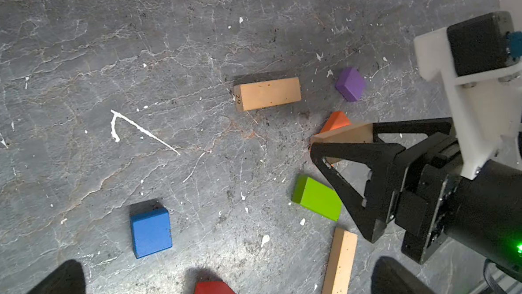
Q: Should the photographer's focus distance for the blue cube at (151,224) be set nearer or farther compared with that for the purple cube at (351,81)?
A: nearer
Q: Tap the blue cube at (151,224) on its right side, camera view. Does the blue cube at (151,224) end up closer or farther, relative to the orange block at (339,116)?
A: farther
Q: Seen from the camera, which direction should I sweep my arm to get from the blue cube at (151,224) over to the purple cube at (351,81): left or right?
A: right
Q: Applying a synthetic depth-of-field filter focused right near the lens, which would lose more detail, the purple cube at (351,81) or the blue cube at (151,224)?
A: the purple cube
Q: In a right-to-left scan of the image, is the purple cube at (351,81) met before or after the midpoint?
A: before
